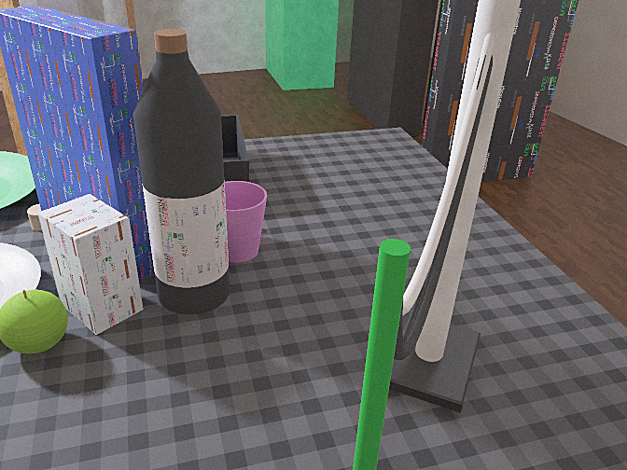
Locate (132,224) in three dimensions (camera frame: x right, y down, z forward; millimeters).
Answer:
(-216, -13, 674)

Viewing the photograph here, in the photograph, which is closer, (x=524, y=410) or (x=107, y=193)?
(x=524, y=410)

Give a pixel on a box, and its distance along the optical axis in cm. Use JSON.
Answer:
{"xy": [78, 110], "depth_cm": 61.4}

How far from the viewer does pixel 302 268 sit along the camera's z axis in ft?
2.469

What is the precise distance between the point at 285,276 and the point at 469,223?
295mm

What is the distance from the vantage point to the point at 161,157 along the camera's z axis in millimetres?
558

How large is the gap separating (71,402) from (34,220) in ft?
1.138

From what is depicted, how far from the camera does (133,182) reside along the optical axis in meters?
0.653

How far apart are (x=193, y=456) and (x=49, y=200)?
16.75 inches

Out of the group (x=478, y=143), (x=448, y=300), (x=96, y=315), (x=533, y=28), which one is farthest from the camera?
(x=533, y=28)

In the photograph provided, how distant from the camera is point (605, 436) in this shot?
1.764 feet

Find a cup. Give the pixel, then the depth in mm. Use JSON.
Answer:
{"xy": [243, 219], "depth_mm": 713}

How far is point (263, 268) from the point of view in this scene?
29.49 inches

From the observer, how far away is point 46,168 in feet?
2.355

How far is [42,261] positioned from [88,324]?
0.167 m

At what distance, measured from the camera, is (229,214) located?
70.4 centimetres

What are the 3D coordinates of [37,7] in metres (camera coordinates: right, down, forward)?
(-0.325, -0.268, 0.662)

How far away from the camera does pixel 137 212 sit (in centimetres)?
67.3

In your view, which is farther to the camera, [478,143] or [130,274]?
[130,274]
